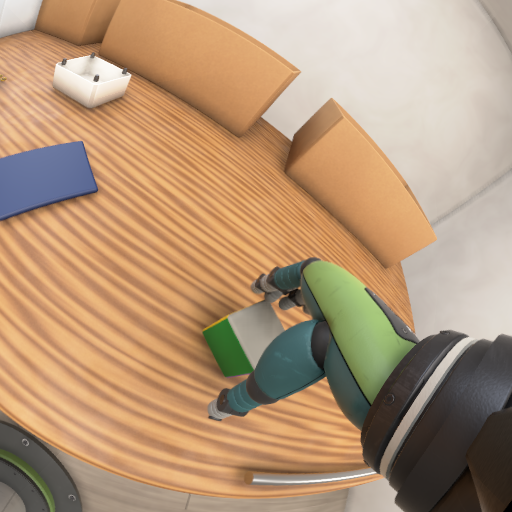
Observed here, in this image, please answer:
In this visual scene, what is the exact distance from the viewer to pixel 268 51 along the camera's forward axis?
546 mm

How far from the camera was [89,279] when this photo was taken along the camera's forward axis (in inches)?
7.28

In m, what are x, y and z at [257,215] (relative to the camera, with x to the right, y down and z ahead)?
(0.003, -0.068, 0.389)

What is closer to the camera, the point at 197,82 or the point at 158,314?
the point at 158,314

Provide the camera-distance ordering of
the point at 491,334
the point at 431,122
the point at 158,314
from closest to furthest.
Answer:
the point at 158,314
the point at 491,334
the point at 431,122

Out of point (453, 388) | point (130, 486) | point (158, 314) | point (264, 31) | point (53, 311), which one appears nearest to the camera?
point (453, 388)

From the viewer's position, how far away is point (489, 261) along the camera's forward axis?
1.036 meters

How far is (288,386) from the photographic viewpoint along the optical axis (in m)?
0.095

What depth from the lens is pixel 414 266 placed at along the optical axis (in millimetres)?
1654

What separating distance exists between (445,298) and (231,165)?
1700mm

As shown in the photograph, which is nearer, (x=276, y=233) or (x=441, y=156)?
(x=276, y=233)

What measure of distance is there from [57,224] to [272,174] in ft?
1.398

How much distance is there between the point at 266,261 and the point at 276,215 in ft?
0.376

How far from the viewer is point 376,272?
1.997 feet

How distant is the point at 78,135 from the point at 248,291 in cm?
33.8

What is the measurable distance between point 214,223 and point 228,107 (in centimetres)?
30.2

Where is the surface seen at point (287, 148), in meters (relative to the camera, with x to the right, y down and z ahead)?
(0.094, -0.321, 0.642)

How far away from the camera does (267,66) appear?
1.166ft

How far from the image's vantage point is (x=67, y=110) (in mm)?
237

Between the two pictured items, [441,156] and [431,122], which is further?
[441,156]

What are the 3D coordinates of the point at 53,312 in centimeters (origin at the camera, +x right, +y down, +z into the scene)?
(-18.1, 5.1, 14.9)

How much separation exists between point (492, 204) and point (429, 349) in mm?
2176

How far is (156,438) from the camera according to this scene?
15.1cm
